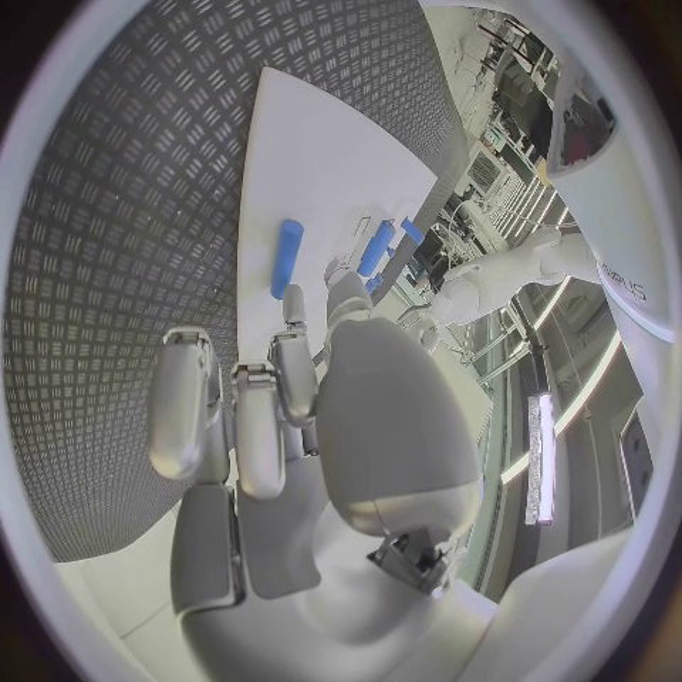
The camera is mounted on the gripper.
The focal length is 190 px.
From the look of it, the board at pixel (327, 158) is 4.1 in from the camera.
Straight-line distance, point (374, 151) to point (232, 299): 5.8 in.
In camera coordinates, point (374, 151) has a depth of 5.1 in.
Between point (333, 149) and point (232, 299), the one that lies farther from the camera is point (232, 299).
Of point (441, 313) and point (435, 255), the lower depth value goes to point (441, 313).
The distance of point (435, 255) from point (333, 149) is about 69.6 in.
From where the picture was taken, point (168, 256) is about 2.7 in away.
